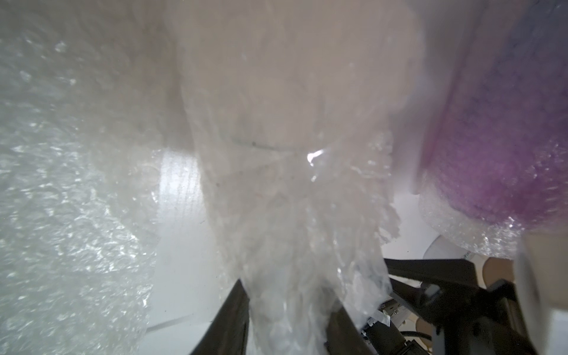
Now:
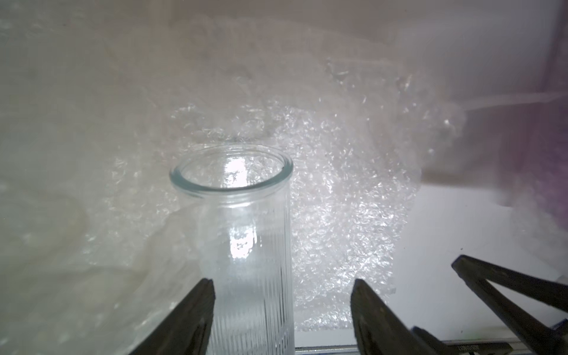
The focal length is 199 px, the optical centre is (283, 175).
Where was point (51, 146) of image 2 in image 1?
out of view
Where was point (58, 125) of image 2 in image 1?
out of view
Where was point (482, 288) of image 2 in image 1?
moved
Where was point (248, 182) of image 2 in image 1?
moved
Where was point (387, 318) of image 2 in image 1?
on the gripper
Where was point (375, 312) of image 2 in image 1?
on the gripper
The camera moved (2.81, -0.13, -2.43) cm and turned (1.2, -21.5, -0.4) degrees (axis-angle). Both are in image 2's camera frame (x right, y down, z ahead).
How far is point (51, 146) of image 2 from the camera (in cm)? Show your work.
Same point in image 1: out of view, so can't triangulate
Depth by eye ≈ 12.7 cm
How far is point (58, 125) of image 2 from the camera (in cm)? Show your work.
Same point in image 1: out of view, so can't triangulate
Depth by eye ≈ 12.2 cm
